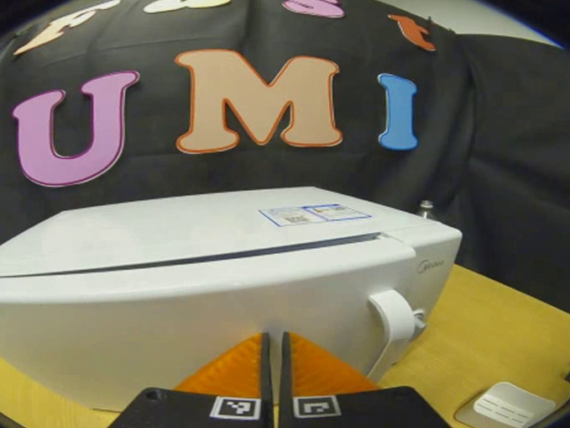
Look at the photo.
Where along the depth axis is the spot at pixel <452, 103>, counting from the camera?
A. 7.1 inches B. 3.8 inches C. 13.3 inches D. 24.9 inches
D
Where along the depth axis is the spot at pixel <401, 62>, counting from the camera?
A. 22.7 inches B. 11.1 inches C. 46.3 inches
A
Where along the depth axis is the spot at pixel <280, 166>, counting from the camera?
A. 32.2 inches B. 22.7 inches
B
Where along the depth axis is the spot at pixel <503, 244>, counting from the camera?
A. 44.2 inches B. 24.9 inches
B
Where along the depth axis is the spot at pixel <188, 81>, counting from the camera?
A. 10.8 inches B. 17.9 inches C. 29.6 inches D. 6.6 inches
B
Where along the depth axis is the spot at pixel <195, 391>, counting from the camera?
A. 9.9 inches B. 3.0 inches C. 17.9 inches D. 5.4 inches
B
